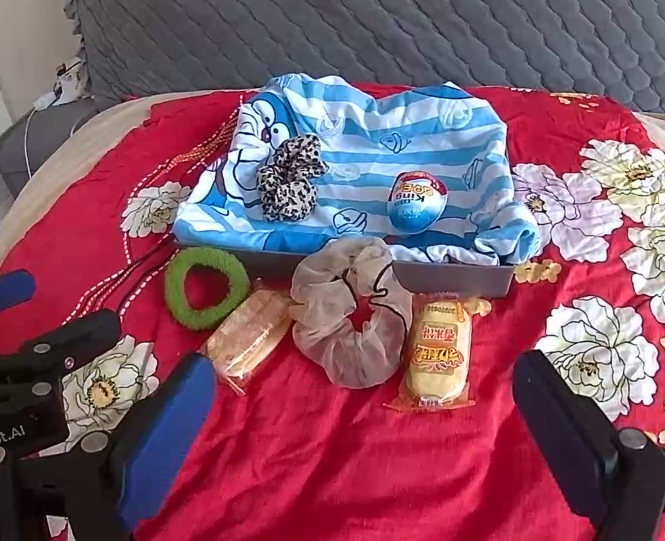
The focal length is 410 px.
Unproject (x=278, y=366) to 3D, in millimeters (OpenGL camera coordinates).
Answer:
(-41, -72, -298)

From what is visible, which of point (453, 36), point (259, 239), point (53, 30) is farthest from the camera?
point (53, 30)

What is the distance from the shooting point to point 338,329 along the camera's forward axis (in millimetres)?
284

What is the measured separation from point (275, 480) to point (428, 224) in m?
0.239

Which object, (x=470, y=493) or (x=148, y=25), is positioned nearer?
(x=470, y=493)

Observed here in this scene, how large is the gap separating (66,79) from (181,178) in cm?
93.4

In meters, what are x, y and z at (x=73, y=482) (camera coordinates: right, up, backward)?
(-0.056, -0.045, -0.064)

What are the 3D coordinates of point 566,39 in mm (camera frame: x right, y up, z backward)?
(401, 398, -530)

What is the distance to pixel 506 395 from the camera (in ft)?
0.818

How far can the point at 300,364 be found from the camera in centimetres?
29.7

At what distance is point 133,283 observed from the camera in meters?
0.373

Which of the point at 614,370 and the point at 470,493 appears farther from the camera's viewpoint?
the point at 614,370

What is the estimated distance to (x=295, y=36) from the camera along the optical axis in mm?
633

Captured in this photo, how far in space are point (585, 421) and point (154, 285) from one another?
0.382m

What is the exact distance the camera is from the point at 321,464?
24.6cm

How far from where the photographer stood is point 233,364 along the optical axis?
28.5 cm

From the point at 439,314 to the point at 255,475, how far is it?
169mm

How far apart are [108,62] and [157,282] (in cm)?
65.7

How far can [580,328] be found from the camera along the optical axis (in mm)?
265

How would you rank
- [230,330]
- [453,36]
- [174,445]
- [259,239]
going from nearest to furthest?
[174,445] < [230,330] < [259,239] < [453,36]

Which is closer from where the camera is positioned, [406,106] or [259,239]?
[259,239]

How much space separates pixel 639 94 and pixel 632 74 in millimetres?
44

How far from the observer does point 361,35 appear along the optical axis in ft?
2.005
